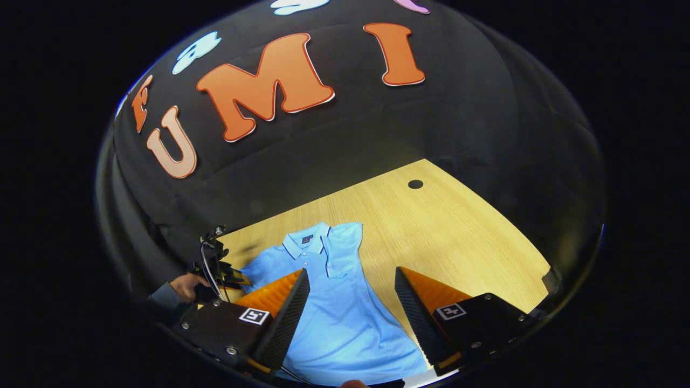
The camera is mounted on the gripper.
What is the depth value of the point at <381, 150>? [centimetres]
Looking through the camera, the point at <381, 150> is about 56 cm away.

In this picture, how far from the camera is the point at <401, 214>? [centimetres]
The point at <401, 214> sits 48 cm from the camera.

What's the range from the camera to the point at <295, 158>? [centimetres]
From the lens, the point at <295, 158> is about 51 cm away.

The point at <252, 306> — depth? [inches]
From the viewpoint of this photo, the point at <252, 306> is 3 in away.

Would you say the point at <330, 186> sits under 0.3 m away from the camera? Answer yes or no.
No

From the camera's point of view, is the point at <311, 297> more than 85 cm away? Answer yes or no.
No

